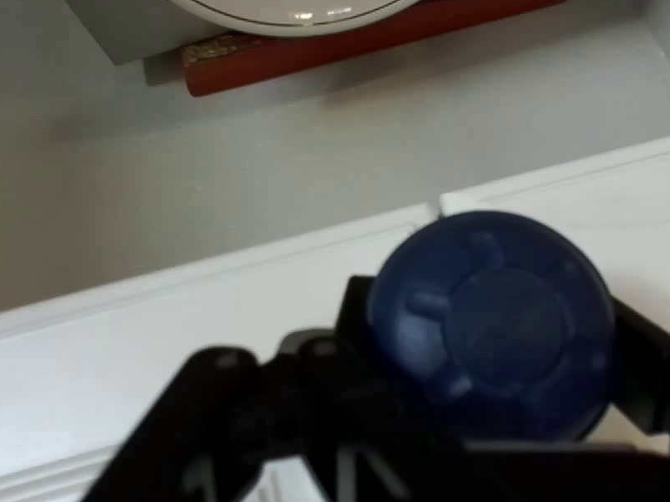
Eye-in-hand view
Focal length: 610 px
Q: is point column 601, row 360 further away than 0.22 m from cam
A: No.
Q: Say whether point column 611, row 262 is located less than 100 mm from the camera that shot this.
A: No.
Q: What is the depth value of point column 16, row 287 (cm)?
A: About 63.6 cm.
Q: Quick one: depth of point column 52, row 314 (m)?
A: About 0.226 m.
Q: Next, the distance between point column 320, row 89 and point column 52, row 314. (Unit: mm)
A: About 499 mm.
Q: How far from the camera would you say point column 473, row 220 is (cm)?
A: About 13.9 cm.
